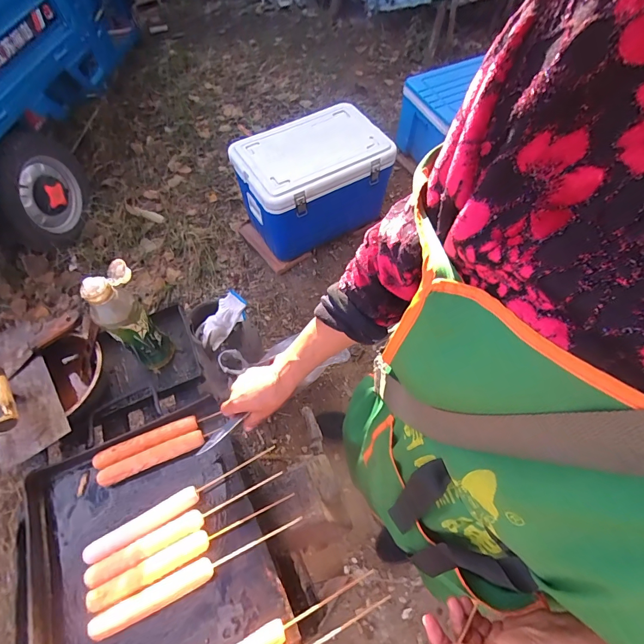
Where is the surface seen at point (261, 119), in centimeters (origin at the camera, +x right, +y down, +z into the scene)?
(-34.4, -115.6, 210.3)

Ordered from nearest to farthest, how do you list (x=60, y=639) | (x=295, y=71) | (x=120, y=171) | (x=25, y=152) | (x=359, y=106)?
1. (x=60, y=639)
2. (x=25, y=152)
3. (x=120, y=171)
4. (x=359, y=106)
5. (x=295, y=71)

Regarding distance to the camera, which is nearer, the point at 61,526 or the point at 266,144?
the point at 61,526

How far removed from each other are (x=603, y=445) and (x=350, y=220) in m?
1.486

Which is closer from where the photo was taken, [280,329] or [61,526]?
[61,526]

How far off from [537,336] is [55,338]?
2.415ft

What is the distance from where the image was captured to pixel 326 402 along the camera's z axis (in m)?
1.331

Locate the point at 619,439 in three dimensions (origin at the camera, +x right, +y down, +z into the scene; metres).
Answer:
(0.150, 0.059, 0.186)

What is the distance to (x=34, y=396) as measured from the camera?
0.607 m

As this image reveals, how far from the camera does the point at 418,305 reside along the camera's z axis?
24.7 centimetres

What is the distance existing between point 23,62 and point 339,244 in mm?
1335

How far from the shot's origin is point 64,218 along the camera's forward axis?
163.7cm

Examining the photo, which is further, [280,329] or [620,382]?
[280,329]

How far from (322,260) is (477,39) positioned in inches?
67.22

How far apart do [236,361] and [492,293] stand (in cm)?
87.0

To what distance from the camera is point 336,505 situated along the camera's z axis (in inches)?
23.34

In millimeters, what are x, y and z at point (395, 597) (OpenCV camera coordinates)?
(208, 785, 1047)

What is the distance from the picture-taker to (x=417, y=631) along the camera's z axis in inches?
39.92

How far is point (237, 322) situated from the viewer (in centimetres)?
106.6

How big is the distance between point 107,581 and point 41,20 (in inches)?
71.99

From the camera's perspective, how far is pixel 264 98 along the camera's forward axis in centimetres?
218.8

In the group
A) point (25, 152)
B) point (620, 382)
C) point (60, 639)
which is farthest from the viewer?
point (25, 152)

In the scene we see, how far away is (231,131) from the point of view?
6.636ft
